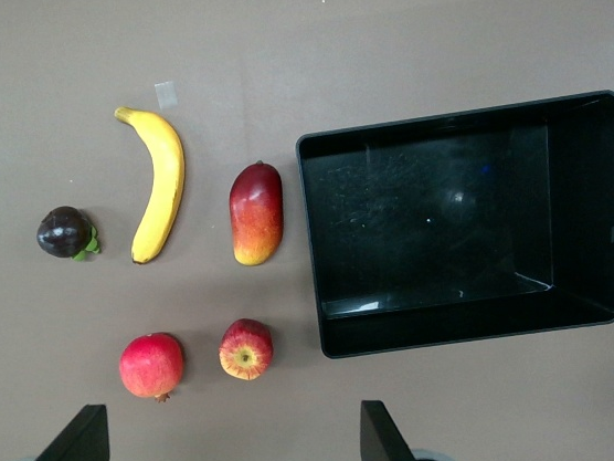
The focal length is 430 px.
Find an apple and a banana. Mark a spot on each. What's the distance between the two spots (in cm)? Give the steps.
Apple: pixel (246, 342), depth ≈ 51.1 cm
Banana: pixel (158, 135), depth ≈ 50.2 cm
Difference across the image ≈ 26.5 cm
Depth difference = 51.1 - 50.2 = 0.9 cm
Straight-line distance = sqrt(difference across the image^2 + depth difference^2) = sqrt(26.5^2 + 0.9^2) = 26.5 cm
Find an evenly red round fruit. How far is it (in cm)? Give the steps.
Location: (151, 366)
Opposite edges: (143, 396), (160, 333)
Size in pixels = sqrt((160 - 143)^2 + (396 - 333)^2) = 65 px
Actual size ≈ 7.8 cm
Distance = focal length * actual size / size in pixels = 430 * 7.8 / 65 = 51.6 cm
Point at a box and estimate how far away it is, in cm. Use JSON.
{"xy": [461, 226], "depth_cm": 53.6}
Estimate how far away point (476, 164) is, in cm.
52.3
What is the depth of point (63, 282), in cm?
56.7
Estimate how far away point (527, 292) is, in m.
0.546
